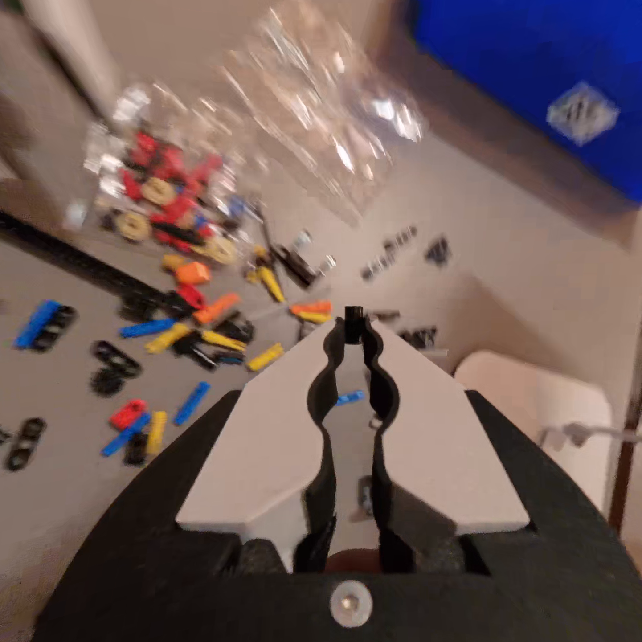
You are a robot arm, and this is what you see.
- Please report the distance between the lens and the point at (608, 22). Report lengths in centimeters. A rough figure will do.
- Estimated at 21 cm.
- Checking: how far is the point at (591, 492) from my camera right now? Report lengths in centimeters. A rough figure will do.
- 26 cm or so.
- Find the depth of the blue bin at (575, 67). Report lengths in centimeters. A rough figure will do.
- Around 24 cm.
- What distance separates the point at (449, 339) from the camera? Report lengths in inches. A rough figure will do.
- About 10 in from the camera.
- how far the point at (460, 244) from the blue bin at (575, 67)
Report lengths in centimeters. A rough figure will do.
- Somewhere around 13 cm.
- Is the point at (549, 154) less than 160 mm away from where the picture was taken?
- no
